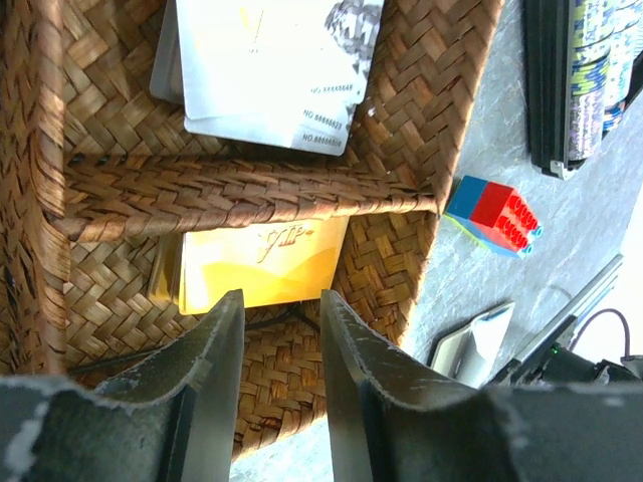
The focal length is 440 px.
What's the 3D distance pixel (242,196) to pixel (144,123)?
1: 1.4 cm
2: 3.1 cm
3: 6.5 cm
3
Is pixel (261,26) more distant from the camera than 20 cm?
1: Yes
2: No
2
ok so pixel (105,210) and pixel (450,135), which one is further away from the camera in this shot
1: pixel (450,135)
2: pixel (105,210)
1
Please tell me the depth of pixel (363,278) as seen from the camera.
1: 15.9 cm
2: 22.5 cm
2
